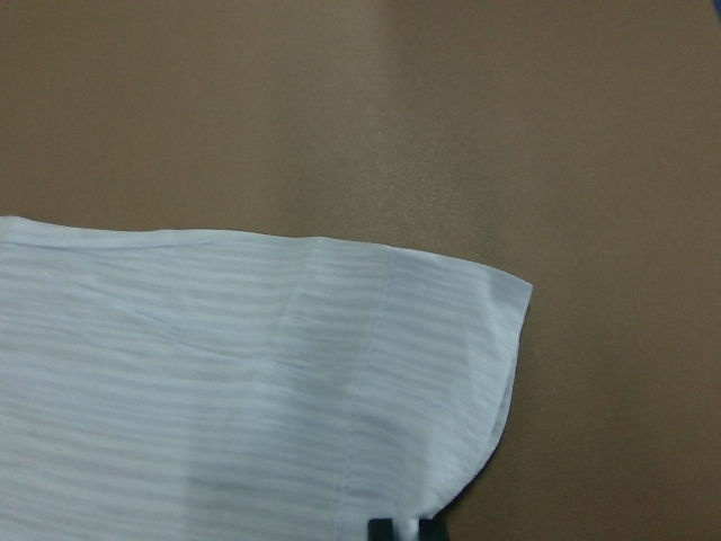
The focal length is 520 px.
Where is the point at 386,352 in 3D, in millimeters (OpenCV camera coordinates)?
(9, 29, 179)

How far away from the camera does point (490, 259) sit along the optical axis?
7.40 inches

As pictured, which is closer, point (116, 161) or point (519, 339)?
point (519, 339)

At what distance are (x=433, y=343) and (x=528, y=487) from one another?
5.3cm

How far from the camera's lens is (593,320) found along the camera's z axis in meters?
0.176

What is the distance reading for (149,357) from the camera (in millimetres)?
188

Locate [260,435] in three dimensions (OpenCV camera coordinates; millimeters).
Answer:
(-34, 55, 173)

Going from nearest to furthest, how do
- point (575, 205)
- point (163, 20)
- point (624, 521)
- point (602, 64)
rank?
1. point (624, 521)
2. point (575, 205)
3. point (602, 64)
4. point (163, 20)

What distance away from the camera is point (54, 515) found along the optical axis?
0.169 meters

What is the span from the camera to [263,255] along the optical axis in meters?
0.199

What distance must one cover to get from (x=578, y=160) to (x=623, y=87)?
0.130 ft

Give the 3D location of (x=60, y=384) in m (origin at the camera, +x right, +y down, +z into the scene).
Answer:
(-0.109, 0.042, 0.188)

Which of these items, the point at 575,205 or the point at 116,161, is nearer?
the point at 575,205

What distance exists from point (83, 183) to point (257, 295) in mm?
95

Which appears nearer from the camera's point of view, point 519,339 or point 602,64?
point 519,339

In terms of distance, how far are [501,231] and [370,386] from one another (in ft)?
0.242

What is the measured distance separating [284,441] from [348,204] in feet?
0.295

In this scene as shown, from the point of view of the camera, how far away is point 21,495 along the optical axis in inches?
6.81

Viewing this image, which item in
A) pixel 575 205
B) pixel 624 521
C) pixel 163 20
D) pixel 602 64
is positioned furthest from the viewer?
pixel 163 20

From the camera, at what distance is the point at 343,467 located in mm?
167

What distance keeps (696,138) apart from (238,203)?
7.03 inches

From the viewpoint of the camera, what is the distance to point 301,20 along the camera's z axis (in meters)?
0.240

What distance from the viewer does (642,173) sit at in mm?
194
